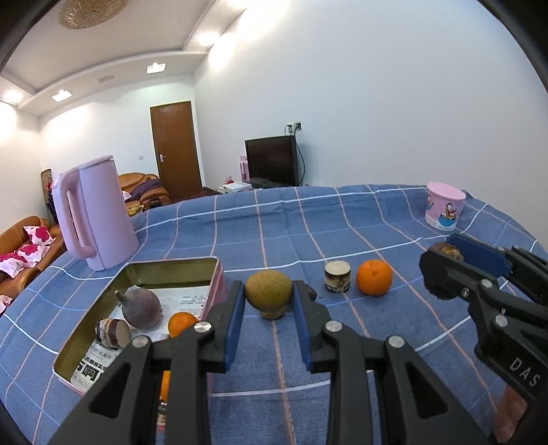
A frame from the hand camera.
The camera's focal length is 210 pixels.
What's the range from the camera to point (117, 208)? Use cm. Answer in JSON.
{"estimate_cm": 33.5}
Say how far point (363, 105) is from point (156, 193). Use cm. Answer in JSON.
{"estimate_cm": 295.5}
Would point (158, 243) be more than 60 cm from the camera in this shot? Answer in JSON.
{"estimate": false}
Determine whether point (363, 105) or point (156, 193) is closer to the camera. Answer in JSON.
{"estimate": "point (363, 105)"}
